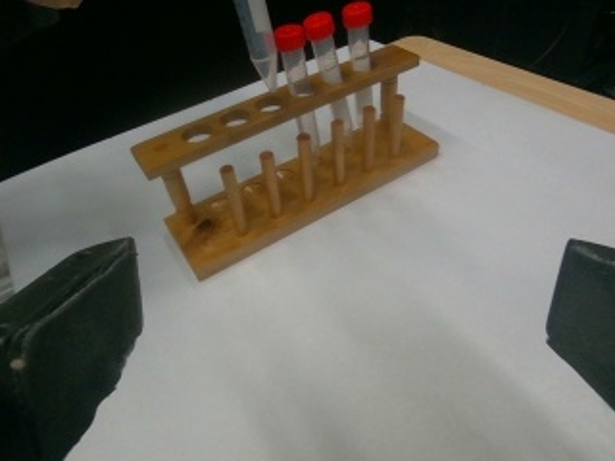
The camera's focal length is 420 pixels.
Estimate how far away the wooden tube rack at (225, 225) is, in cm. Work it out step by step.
Actual size ~ 19.7 cm
Opposite edges: (176, 208), (403, 101)
Apparent size = sqrt((403 - 176)**2 + (208 - 101)**2) = 251 px
Distance from the camera = focal length * actual size / apparent size = 420 * 19.7 / 251 = 33.0 cm
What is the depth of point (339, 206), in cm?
34.5
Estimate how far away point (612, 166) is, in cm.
35.0
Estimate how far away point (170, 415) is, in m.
0.237
